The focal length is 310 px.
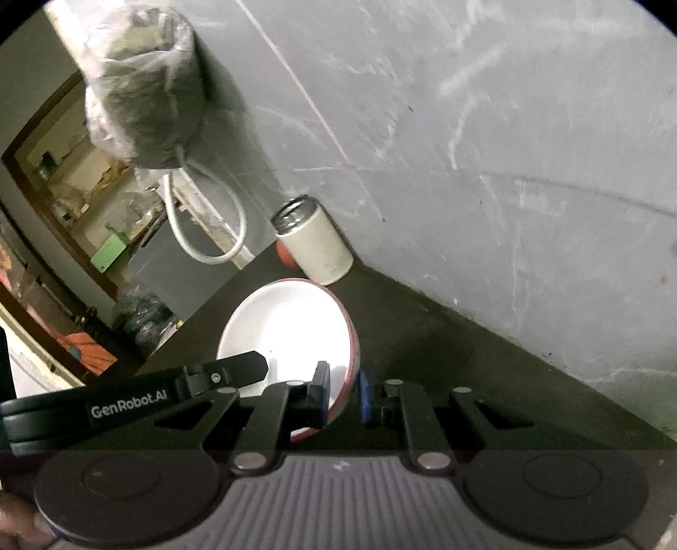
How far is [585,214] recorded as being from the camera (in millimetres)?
100

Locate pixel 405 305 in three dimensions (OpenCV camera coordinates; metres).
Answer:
(0.062, 0.013, 0.311)

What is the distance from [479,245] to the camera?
184 millimetres

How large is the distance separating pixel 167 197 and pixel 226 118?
29.8 cm

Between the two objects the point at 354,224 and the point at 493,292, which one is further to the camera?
the point at 354,224

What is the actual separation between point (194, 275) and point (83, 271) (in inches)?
47.43

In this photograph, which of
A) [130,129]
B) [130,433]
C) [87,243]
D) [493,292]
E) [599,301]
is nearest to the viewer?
[130,433]

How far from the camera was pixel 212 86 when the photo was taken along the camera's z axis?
1.102 feet

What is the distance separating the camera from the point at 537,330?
0.19m

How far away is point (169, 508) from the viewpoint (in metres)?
0.04

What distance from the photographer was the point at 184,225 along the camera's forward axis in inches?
41.64

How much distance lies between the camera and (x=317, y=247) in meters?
0.38

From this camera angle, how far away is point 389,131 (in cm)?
17.1

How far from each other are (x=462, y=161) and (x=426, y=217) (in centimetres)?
7.1

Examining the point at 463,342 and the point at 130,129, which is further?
the point at 130,129

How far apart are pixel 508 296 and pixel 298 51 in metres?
0.22

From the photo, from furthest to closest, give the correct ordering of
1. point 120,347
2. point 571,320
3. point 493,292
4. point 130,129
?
point 120,347 > point 130,129 > point 493,292 > point 571,320

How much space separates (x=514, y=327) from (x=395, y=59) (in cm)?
19.7

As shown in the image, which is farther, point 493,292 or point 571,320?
point 493,292

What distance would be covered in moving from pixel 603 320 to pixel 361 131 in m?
0.19

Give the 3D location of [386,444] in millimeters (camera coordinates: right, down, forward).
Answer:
(33, 114, 216)

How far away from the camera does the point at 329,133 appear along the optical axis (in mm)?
227

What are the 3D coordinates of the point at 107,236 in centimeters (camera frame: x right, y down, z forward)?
(-160.0, -38.3, 166.3)
